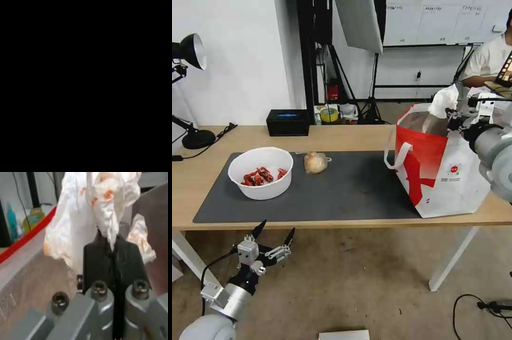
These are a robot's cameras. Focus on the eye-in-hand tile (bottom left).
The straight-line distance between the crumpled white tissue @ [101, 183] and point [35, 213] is 105.1 centimeters.
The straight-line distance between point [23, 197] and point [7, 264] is 121.6 centimeters.
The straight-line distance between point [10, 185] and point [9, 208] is 15.3 centimeters.
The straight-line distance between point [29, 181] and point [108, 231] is 135.0 centimeters.
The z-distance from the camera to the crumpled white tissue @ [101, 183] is 12.7 centimeters.
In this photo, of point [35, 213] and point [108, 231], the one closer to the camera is point [108, 231].
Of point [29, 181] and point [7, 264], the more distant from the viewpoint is point [29, 181].
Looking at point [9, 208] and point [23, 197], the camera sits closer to point [9, 208].
